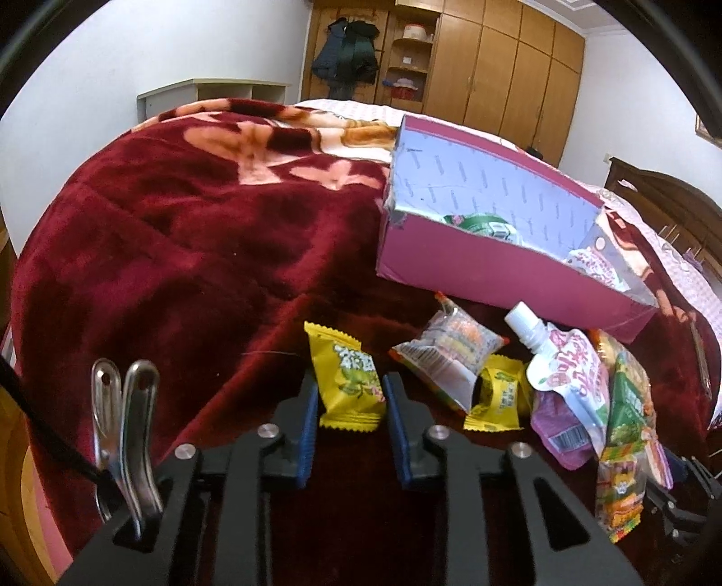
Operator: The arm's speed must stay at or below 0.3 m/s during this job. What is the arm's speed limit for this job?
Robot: The arm's speed limit is 0.3 m/s.
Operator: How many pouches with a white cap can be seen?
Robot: There is one pouch with a white cap.
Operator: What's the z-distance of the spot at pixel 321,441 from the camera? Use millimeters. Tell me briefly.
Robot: 101mm, roughly.
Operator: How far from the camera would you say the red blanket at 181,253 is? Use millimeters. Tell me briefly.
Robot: Depth: 143mm.
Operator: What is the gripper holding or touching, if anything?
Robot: A small yellow packet is between the tips of the gripper's jaws.
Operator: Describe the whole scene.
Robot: A dark red patterned blanket is spread out in a room with white walls and wooden cupboards. An open pink box with a pale blue inside sits on it, with colourful wrapped packets in the box and in front of it. Dark gripper jaws reach in from the bottom of the view.
